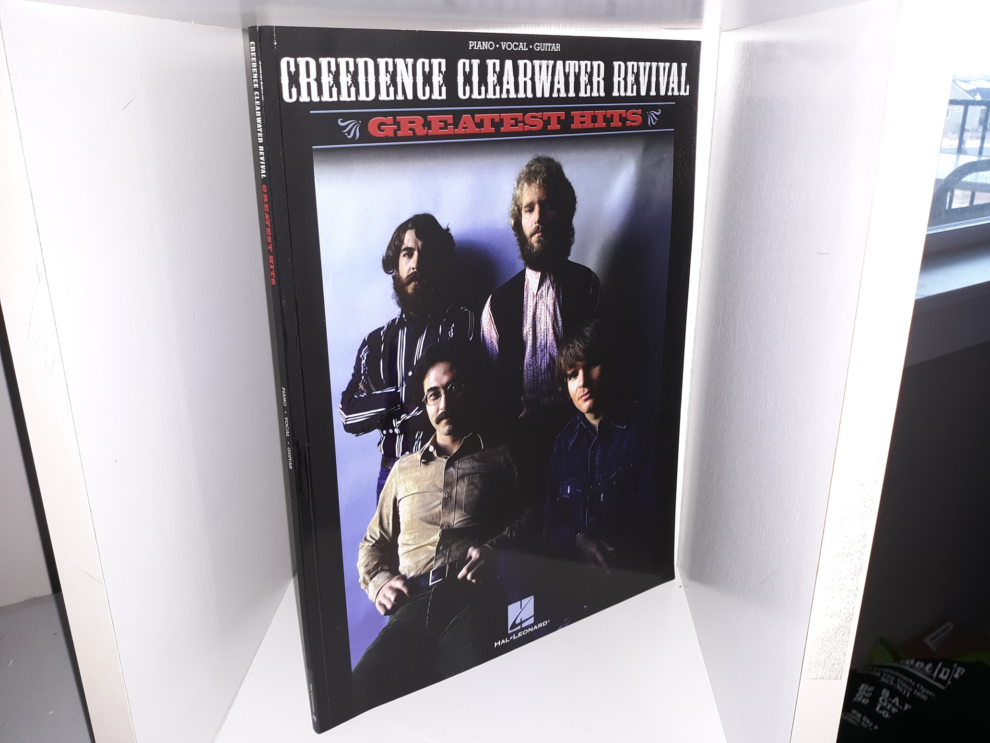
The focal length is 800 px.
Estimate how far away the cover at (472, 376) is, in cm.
39.0
